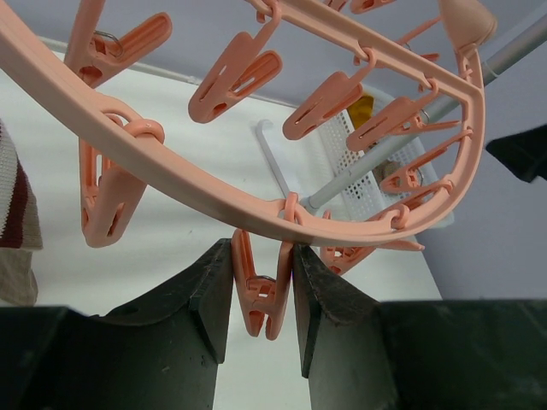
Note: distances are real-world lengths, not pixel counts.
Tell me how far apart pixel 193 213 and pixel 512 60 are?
16.19 inches

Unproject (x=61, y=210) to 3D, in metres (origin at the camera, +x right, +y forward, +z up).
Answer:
(-0.242, 0.373, -0.001)

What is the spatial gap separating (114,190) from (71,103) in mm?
37

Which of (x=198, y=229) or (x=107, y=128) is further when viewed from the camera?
(x=198, y=229)

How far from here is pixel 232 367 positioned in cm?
6.9

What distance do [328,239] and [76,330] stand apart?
0.331 ft

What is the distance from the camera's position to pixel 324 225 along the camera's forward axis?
0.411 ft

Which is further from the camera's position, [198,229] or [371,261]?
[371,261]

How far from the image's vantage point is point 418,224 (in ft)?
0.53

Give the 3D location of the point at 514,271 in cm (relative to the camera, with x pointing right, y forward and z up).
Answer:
(49.6, 68.9, -12.8)

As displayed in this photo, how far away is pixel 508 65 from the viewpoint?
0.34m

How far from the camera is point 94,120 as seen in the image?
0.09 meters

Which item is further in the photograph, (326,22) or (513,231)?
(513,231)

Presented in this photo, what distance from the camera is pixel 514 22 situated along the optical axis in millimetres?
680

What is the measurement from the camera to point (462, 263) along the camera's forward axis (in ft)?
2.51

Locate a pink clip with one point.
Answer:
[257, 306]

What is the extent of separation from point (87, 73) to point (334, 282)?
141mm

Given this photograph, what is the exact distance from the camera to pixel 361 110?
0.78m
